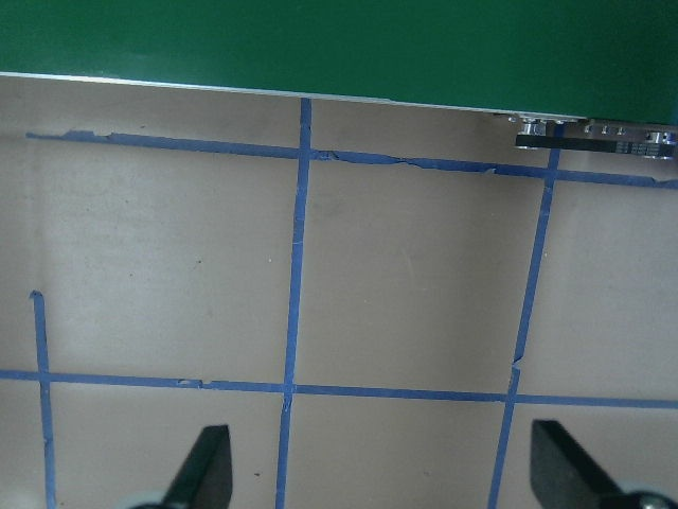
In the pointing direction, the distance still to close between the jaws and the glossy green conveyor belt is 237 mm.
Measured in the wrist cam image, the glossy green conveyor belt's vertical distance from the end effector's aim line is 190 mm up.
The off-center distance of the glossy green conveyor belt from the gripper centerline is 185 mm to the right.
